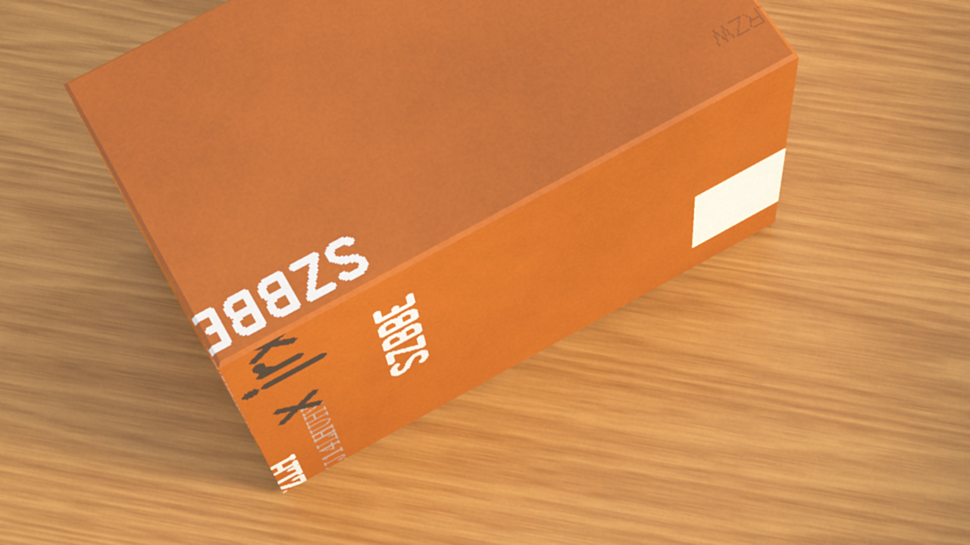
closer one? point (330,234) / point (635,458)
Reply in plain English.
Measured from the camera, the closer of point (330,234) and point (635,458) is point (330,234).

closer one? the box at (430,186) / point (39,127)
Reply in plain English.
Measured from the camera, the closer of the box at (430,186) and point (39,127) is the box at (430,186).

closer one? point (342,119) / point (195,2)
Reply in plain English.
Measured from the camera, the closer of point (342,119) and point (195,2) is point (342,119).

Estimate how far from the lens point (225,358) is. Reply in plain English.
In this image, the depth of point (225,358) is roughly 13.8 in.

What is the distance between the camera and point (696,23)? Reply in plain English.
Point (696,23) appears at a camera distance of 14.6 in.

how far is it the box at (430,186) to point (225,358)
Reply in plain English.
The distance separating the box at (430,186) and point (225,358) is roughly 1.9 in.

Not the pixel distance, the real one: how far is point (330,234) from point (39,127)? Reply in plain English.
The Euclidean distance from point (330,234) to point (39,127) measures 4.9 in.

